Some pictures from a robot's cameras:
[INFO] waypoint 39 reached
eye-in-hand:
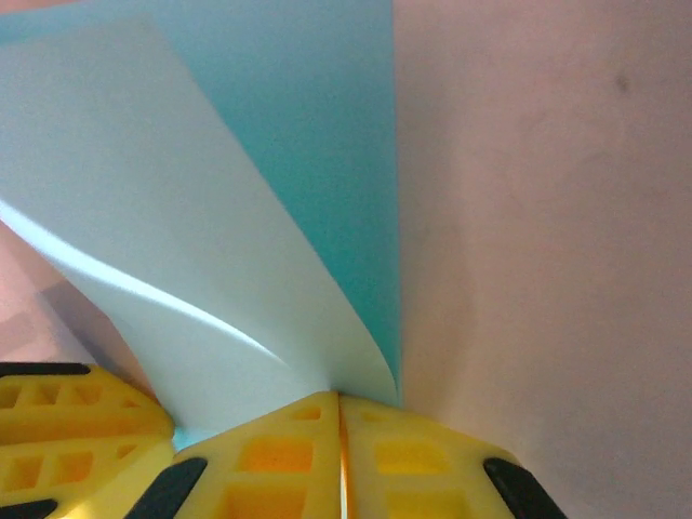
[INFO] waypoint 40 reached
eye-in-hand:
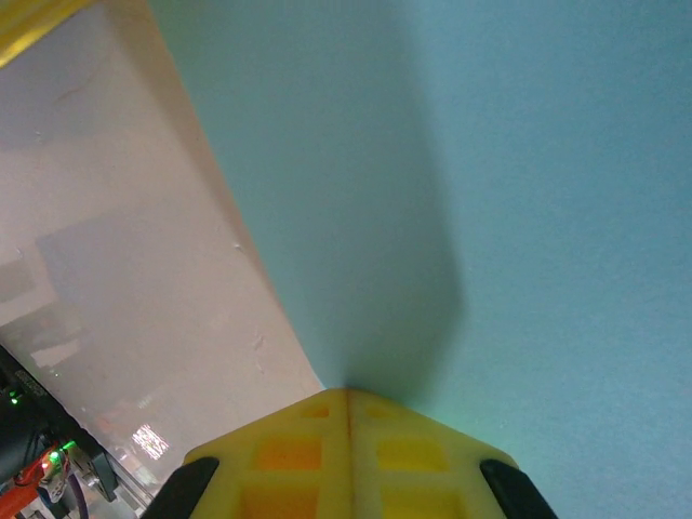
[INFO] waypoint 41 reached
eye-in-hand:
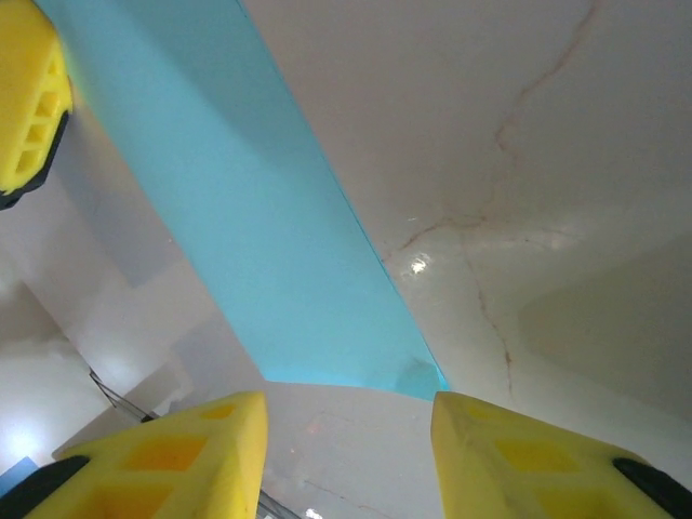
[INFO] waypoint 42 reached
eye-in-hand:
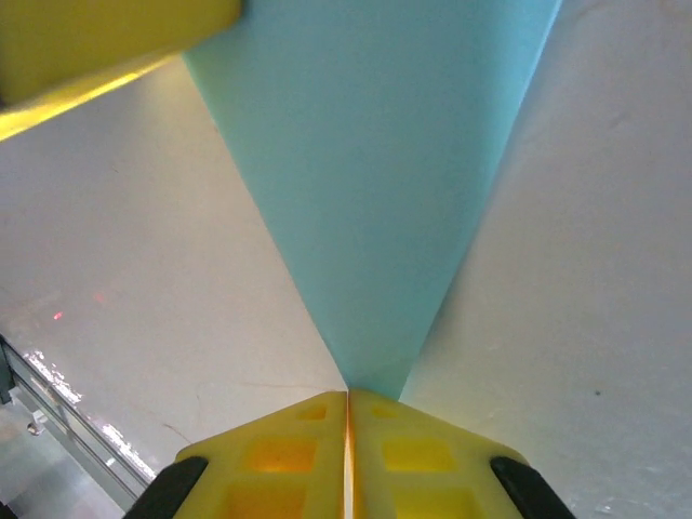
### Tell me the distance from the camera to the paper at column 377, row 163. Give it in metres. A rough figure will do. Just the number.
0.07

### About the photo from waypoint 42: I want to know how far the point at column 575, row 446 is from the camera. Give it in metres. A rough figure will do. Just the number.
0.07

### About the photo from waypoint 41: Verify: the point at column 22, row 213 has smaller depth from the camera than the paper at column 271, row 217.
no

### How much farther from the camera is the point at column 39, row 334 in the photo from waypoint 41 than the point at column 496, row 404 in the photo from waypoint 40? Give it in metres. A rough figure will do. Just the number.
0.56

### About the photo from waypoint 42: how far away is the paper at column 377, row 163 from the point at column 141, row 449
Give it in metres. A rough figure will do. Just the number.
0.19

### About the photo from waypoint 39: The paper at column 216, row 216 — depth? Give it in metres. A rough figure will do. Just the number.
0.09

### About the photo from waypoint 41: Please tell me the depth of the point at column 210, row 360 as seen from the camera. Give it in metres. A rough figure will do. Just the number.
0.23

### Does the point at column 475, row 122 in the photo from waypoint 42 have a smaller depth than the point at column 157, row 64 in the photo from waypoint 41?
yes

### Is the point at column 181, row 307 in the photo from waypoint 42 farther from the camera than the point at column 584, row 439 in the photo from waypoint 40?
yes

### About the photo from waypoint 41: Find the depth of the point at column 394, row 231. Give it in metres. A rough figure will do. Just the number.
0.10

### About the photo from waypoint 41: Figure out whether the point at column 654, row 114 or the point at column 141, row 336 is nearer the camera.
point at column 654, row 114

